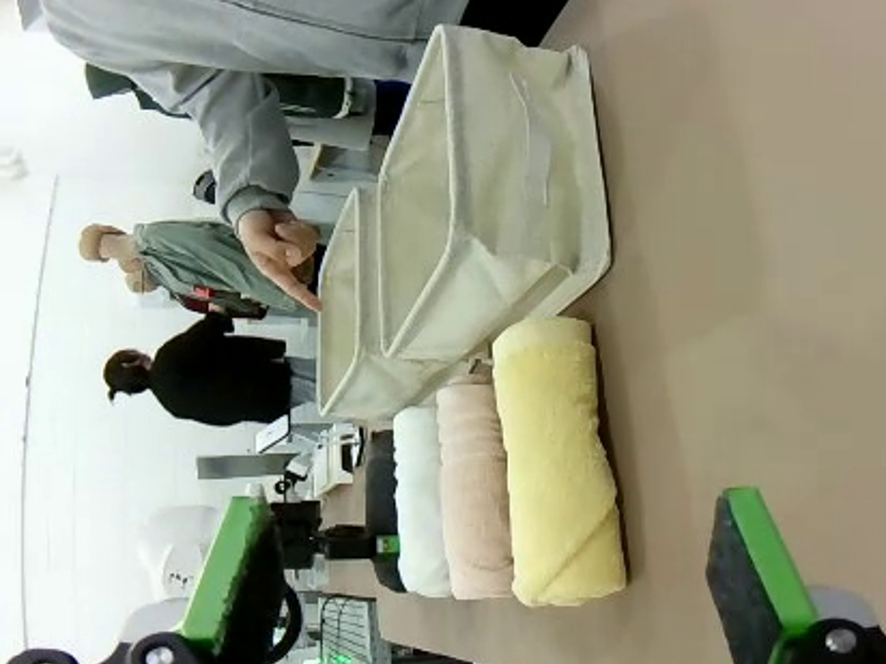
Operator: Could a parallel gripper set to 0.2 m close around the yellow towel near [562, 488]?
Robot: yes
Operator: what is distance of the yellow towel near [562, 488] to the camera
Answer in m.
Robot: About 0.538 m.
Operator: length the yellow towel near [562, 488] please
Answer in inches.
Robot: I make the yellow towel near [562, 488] about 8.3 in.
